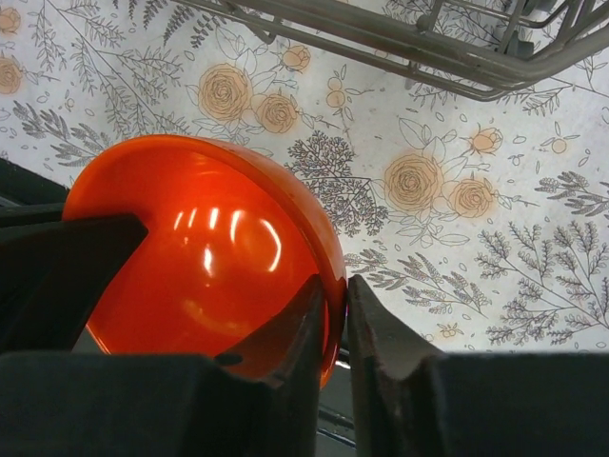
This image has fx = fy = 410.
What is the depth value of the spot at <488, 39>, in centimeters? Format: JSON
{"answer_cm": 25.6}

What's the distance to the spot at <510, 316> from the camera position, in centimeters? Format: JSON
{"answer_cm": 27.9}

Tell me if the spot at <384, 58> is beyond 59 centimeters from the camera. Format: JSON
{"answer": false}

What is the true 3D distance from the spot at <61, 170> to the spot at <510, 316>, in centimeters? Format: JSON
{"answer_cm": 35.4}

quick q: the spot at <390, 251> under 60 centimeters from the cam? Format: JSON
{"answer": true}

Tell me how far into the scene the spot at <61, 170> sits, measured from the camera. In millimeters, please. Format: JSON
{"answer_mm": 333}

